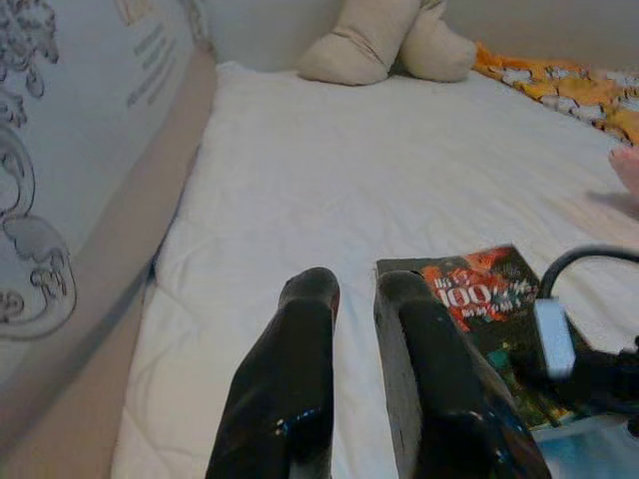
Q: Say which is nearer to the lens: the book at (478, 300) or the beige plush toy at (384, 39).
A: The book, by the look of it.
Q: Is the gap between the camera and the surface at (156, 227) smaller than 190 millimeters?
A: No.
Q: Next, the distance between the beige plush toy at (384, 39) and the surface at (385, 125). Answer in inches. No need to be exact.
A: Roughly 15 inches in a straight line.
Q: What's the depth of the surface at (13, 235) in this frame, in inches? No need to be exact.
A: Around 10 inches.
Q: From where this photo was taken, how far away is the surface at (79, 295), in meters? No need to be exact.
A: Roughly 0.29 meters from the viewpoint.
